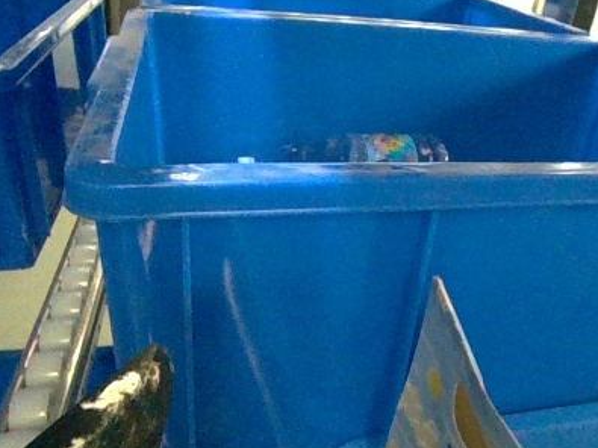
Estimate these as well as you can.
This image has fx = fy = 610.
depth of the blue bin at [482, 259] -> I'd say 267 millimeters.
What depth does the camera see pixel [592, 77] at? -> Approximately 610 millimeters.
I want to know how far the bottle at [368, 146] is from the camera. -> It's about 537 millimeters away.
